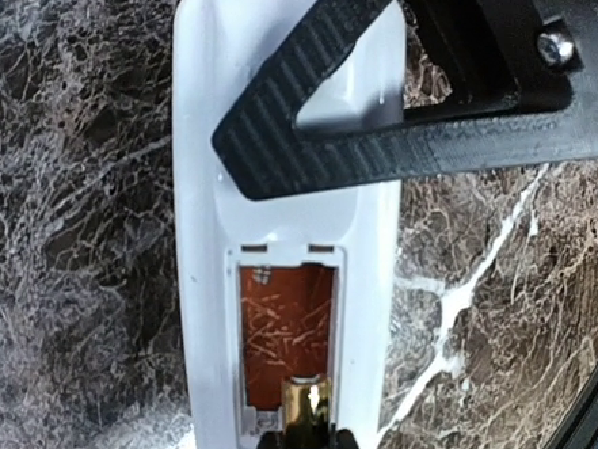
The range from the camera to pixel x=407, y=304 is 17.3 cm.
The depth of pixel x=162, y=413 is 14.0 cm.
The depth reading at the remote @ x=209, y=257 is 9.5 cm.
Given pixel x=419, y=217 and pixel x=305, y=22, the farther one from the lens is pixel x=419, y=217.
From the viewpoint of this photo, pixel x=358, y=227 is 9.3 cm away.
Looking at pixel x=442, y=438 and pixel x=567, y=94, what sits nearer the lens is pixel x=567, y=94.
